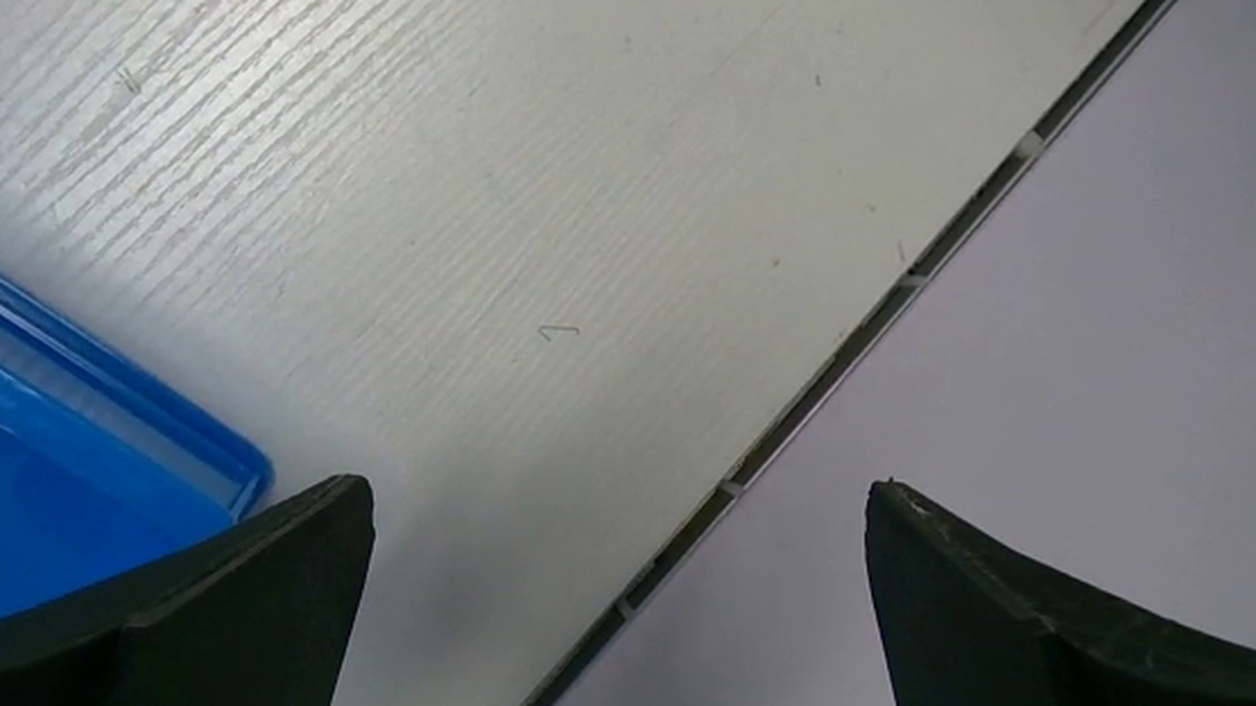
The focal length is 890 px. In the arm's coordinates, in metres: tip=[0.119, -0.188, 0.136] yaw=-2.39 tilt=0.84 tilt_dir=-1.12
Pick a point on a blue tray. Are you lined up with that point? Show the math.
Blue tray: pixel (82, 471)
Going straight down, the gripper lands at: (500, 418)
Gap right in the image: about -0.091 m
Gap up in the image: about 0.002 m
Image right, in the arm's axes = (cos(yaw), sin(yaw)) = (cos(-2.39), sin(-2.39)) = (-0.731, -0.683)
Image up, in the arm's axes = (-sin(yaw), cos(yaw)) = (0.683, -0.731)
Move = gap right * image right + gap up * image up = -0.091 * (-0.731, -0.683) + 0.002 * (0.683, -0.731) = (0.068, 0.061) m
Goal = tip + move = (0.119, -0.188) + (0.068, 0.061) = (0.187, -0.127) m
Length of the move = sqrt(0.068^2 + 0.061^2) = 0.091 m
Lined up (within 0.02 m)? 0.091 >= 0.02, so no
